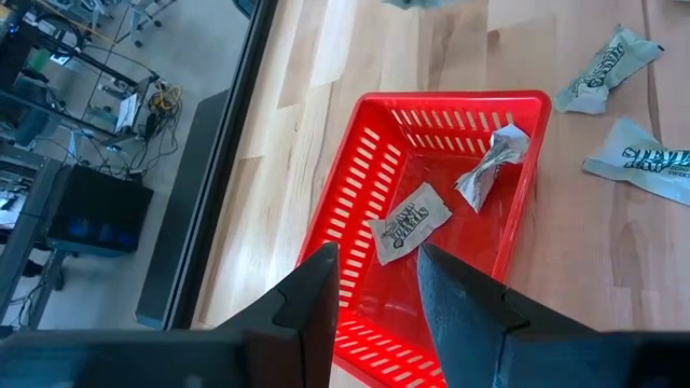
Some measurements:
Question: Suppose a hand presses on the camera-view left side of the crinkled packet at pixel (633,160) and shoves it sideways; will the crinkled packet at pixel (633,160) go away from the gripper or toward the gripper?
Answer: away from the gripper

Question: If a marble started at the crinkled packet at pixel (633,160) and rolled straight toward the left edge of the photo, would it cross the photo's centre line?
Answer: yes

